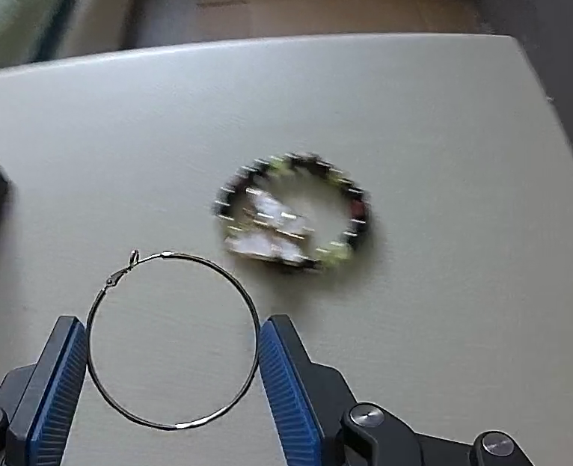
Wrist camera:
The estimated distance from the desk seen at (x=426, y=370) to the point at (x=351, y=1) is 102.7 centimetres.
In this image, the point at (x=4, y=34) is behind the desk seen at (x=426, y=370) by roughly 21.6 centimetres.
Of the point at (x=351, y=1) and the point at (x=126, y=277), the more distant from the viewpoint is the point at (x=351, y=1).
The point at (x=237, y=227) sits 20.6 centimetres from the camera.
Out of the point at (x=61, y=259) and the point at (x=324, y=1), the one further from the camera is the point at (x=324, y=1).
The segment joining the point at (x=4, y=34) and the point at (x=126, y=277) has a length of 37.5 centimetres.
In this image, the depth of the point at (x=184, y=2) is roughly 102.6 centimetres.
